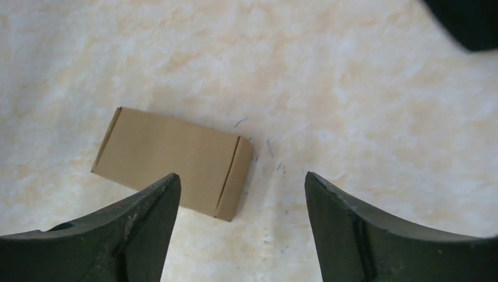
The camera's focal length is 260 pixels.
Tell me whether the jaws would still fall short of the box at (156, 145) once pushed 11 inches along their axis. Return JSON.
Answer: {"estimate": false}
